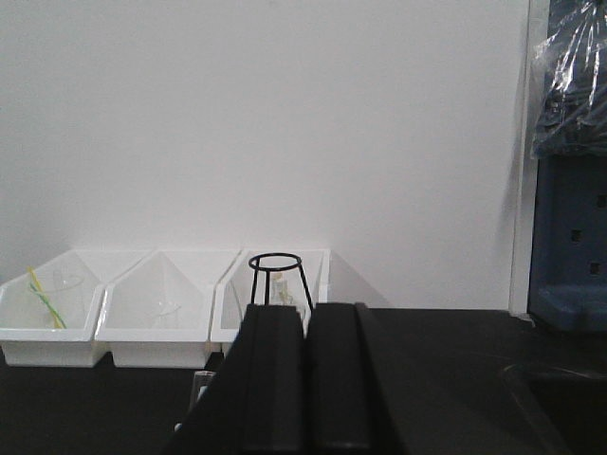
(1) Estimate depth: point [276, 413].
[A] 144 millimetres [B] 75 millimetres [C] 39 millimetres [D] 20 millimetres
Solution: [B]
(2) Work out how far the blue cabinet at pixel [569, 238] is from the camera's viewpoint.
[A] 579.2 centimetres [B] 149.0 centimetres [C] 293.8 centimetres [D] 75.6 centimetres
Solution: [D]
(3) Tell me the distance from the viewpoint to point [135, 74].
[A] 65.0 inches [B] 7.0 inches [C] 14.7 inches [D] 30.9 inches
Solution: [D]
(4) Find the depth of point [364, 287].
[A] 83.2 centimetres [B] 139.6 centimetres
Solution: [A]
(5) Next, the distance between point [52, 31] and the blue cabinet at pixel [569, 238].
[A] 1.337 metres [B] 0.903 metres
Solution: [B]
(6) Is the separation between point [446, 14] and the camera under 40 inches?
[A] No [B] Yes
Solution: [B]
